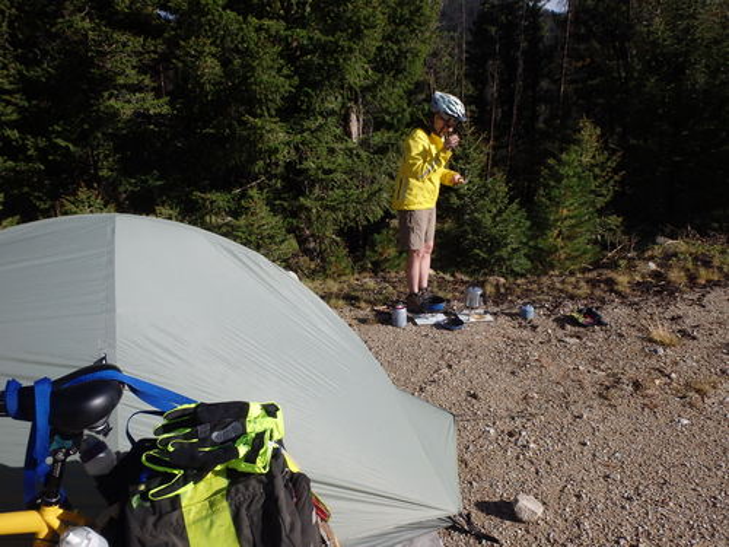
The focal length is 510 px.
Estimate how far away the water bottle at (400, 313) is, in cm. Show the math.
Edge pixels: (399, 302), (399, 328)
Physical size: about 28.6 cm
Size in the image = 328 - 302 = 26 px
Depth = focal length * physical size / size in the image = 510 * 28.6 / 26 = 561.0 cm
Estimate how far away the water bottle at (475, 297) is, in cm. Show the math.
Edge pixels: (474, 286), (474, 309)
Physical size: about 28.5 cm
Size in the image = 309 - 286 = 23 px
Depth = focal length * physical size / size in the image = 510 * 28.5 / 23 = 632.0 cm
